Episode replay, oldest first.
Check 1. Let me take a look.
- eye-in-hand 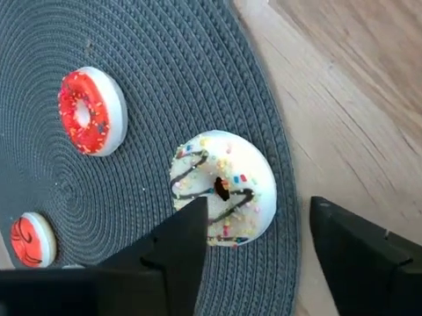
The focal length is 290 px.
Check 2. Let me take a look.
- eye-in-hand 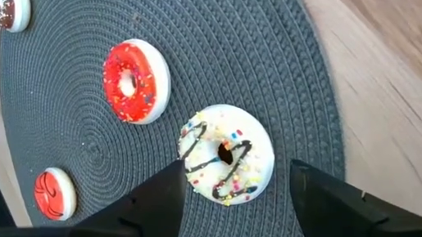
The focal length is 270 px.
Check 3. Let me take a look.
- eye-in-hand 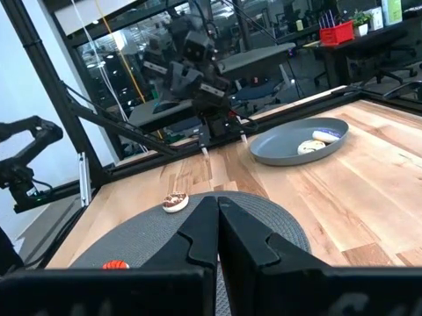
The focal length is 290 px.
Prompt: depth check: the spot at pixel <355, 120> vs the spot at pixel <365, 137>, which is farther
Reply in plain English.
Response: The spot at pixel <355, 120> sits farther back.

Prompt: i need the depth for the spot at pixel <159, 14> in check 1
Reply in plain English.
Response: It's about 0.137 metres away.

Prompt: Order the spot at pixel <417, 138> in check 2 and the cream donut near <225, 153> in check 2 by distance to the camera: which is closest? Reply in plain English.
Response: The spot at pixel <417, 138> in check 2 is nearer the lens.

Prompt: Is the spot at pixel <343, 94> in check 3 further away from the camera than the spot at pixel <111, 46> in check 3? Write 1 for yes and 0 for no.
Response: 0

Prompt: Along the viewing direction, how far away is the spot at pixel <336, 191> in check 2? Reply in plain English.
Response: About 0.075 metres from the camera.

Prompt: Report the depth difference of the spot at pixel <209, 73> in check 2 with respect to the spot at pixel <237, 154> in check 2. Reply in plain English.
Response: 0.026 metres.

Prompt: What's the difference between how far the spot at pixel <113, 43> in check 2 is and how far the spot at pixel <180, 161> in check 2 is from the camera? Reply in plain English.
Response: About 0.079 metres.

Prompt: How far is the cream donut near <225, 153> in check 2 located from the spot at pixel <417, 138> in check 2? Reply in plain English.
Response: Approximately 0.074 metres.

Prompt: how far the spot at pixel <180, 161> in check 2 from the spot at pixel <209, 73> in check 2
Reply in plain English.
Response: It's about 0.056 metres.

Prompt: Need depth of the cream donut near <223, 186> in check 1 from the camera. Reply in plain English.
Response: The camera is 0.107 metres from the cream donut near <223, 186> in check 1.

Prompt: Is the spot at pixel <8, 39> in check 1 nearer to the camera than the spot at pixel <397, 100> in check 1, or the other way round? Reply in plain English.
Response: The spot at pixel <397, 100> in check 1 is the nearer one.

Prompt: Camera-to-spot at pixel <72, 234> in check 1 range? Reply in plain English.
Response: The spot at pixel <72, 234> in check 1 sits about 0.238 metres away.

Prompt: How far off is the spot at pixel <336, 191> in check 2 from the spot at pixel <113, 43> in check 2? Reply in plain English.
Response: I get 0.165 metres.

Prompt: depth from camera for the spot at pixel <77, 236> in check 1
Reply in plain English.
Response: It's about 0.232 metres away.

